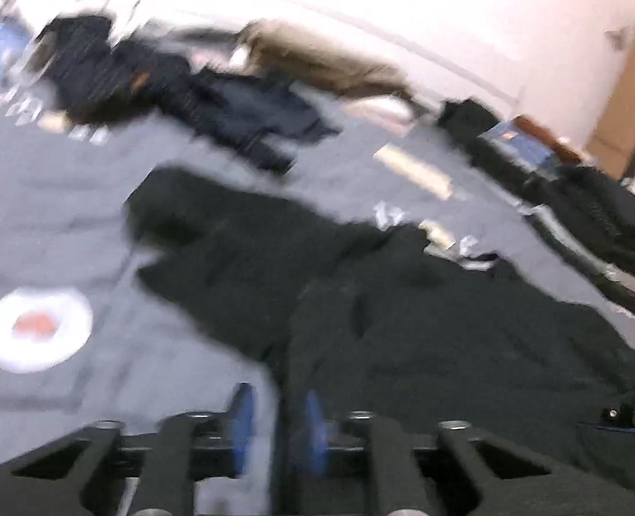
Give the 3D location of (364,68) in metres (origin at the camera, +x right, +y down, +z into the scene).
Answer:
(0.178, -0.691, 1.485)

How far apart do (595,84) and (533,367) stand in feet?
7.251

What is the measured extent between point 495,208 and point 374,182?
0.423 meters

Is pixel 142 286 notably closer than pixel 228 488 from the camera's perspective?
No

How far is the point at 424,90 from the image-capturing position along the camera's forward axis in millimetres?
1810

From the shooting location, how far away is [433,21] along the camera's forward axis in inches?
65.89

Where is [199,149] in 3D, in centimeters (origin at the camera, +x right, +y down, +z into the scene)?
(-15.6, -14.7, 56.3)

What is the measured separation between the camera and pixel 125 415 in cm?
20.6

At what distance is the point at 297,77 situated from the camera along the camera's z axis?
1.412 metres

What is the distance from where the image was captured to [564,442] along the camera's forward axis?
314mm

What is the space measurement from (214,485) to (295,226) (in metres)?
0.245

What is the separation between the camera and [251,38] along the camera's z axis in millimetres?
1385

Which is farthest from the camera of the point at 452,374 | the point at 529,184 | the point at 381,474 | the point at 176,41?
the point at 176,41

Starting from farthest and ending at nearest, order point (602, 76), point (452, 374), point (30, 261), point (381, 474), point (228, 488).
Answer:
point (602, 76) > point (452, 374) > point (30, 261) > point (228, 488) > point (381, 474)

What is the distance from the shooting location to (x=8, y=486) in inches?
2.16

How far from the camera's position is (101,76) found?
1.687 feet

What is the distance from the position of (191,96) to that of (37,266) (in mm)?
447

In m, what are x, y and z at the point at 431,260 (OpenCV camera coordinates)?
(0.145, 0.002, 0.545)

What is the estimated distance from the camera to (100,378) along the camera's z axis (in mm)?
217

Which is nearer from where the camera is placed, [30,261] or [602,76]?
[30,261]

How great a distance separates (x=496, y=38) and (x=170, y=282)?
2019 millimetres

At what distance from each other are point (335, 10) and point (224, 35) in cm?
48.8

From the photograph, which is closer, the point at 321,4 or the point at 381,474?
the point at 381,474
